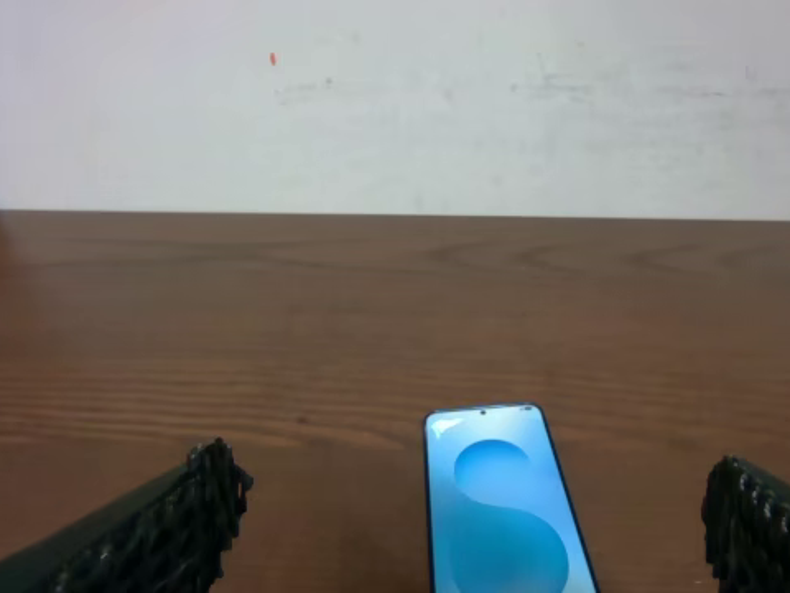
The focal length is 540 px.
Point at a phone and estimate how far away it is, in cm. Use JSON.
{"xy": [507, 549], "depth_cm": 25.6}
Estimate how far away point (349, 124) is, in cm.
56.5
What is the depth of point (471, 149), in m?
0.578
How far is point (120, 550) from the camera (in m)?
0.067
